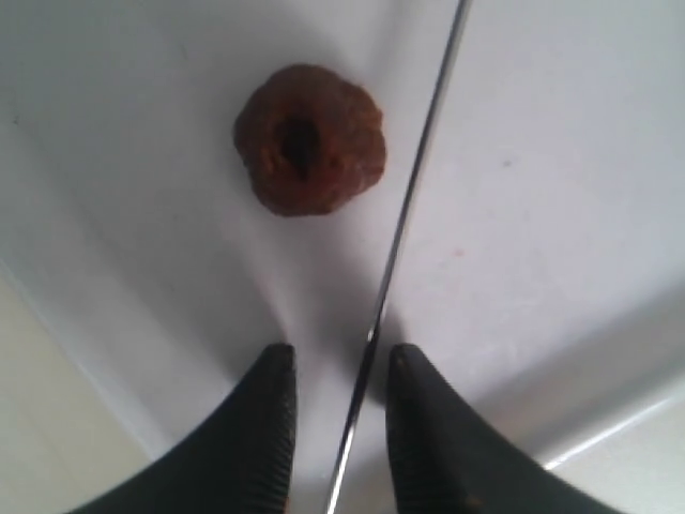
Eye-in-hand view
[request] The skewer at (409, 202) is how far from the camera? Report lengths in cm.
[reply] 12.0 centimetres
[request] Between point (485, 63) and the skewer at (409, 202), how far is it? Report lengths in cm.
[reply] 3.4 centimetres
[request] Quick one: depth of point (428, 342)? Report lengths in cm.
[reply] 12.8 centimetres
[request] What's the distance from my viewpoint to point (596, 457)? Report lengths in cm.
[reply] 13.8 centimetres
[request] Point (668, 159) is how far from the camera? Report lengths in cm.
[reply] 12.0 centimetres
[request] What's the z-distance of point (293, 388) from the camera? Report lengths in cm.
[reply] 11.0 centimetres
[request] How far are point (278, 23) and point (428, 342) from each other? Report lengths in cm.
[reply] 8.0 centimetres
